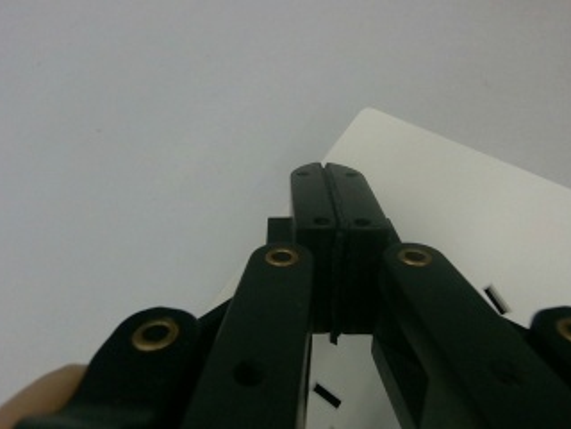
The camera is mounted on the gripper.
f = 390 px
Tell me the distance from the viewpoint to the white power strip at [489, 222]. Measure in cm. Tell me briefly. Answer: 11.1cm from the camera.
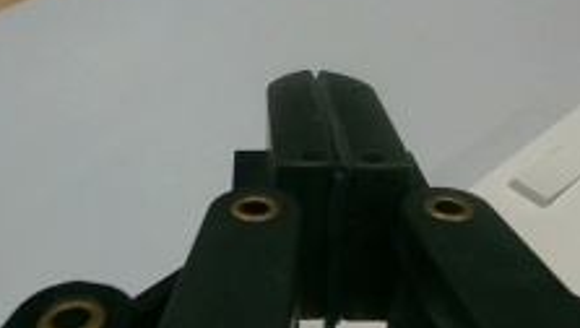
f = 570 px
Tell me the distance from the viewpoint to the surface at [11, 53]. Measure in cm. Tell me briefly. Answer: 35.2cm from the camera.
